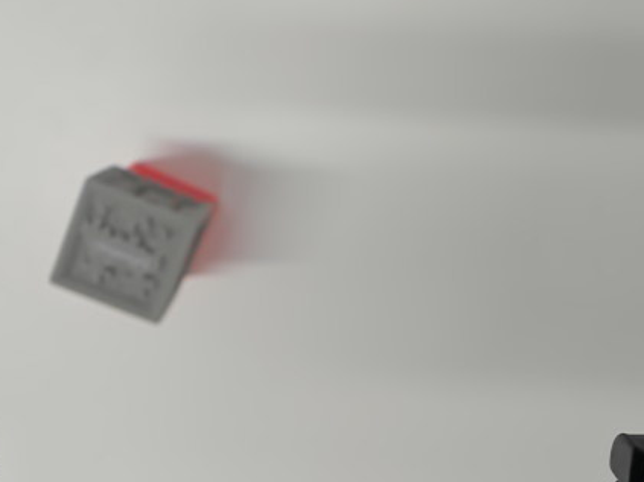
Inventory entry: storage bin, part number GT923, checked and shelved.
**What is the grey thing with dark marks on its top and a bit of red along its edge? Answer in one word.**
Block

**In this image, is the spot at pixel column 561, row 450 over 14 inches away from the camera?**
yes

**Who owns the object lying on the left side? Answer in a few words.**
Can't tell from the photo.

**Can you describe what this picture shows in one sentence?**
A grey block with dark markings and some red on its far side rests on a plain pale surface with soft shadows, and a dark object pokes in at the bottom right corner.

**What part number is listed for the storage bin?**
The storage bin's part number is GT923.

